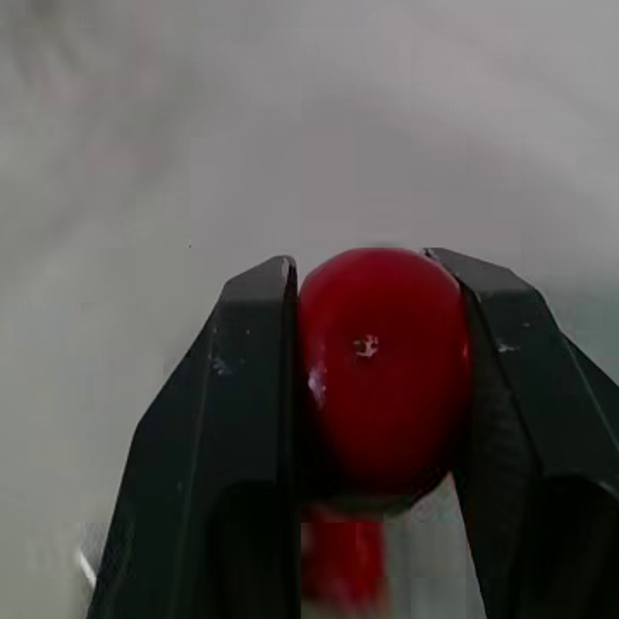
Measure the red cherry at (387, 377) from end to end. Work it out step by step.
Actual size ≈ 2.8 cm
Opposite edges: (375, 248), (398, 494)
Size in the image = √((398 − 375)² + (494 − 248)²) = 247 px
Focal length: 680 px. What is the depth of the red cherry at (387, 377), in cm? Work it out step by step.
Distance = focal length × actual size / size in the image = 680 × 2.8 / 247 = 7.7 cm
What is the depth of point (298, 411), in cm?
7.3
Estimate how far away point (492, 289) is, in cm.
7.8
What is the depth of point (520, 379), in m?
0.065
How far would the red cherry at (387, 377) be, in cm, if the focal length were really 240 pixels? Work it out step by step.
Distance = focal length × actual size / size in the image = 240 × 2.8 / 247 = 2.7 cm
